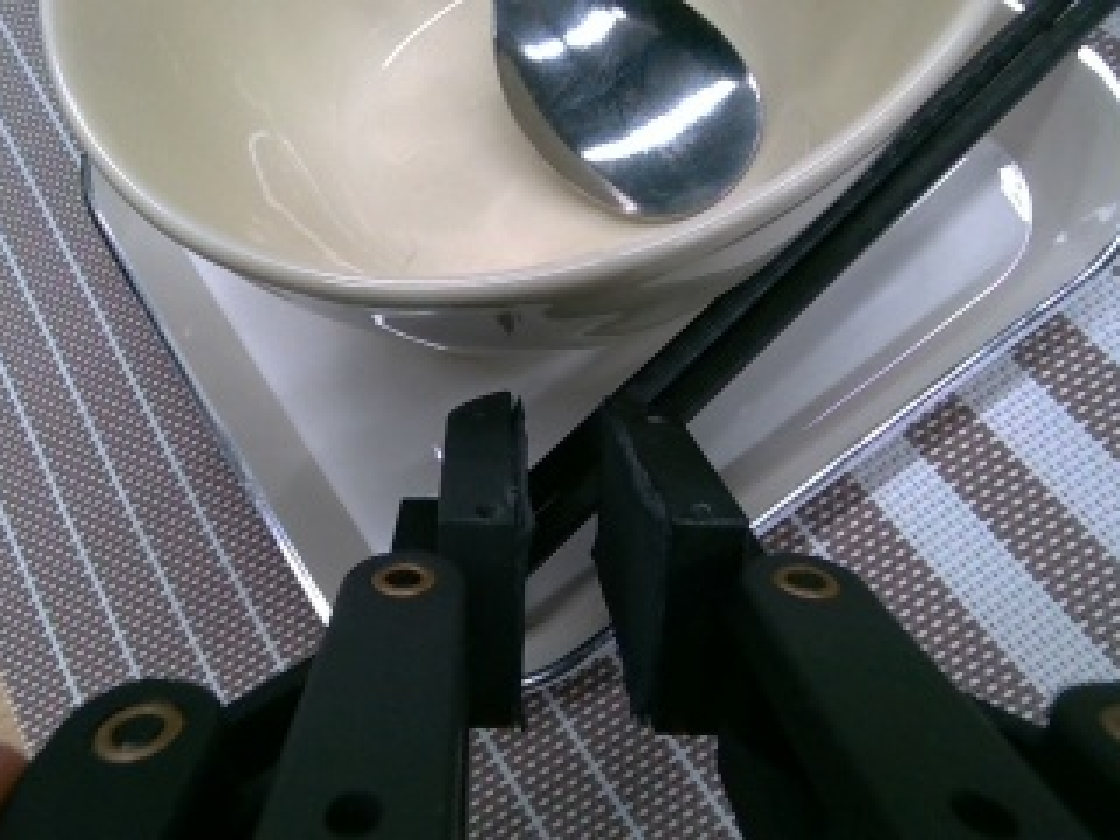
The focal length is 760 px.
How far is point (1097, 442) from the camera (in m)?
0.121
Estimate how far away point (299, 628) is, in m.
0.139
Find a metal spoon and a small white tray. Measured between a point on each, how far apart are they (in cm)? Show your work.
Metal spoon: pixel (635, 96), depth ~ 12.3 cm
Small white tray: pixel (957, 299), depth ~ 13.0 cm
Difference in the image plane ~ 6.5 cm
Depth difference = 13.0 - 12.3 = 0.7 cm
Distance = sqrt(difference in the image plane**2 + depth difference**2) = sqrt(6.5**2 + 0.7**2) = 6.5 cm
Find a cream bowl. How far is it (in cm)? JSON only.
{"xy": [327, 176], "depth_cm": 14.1}
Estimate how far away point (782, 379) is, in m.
0.133
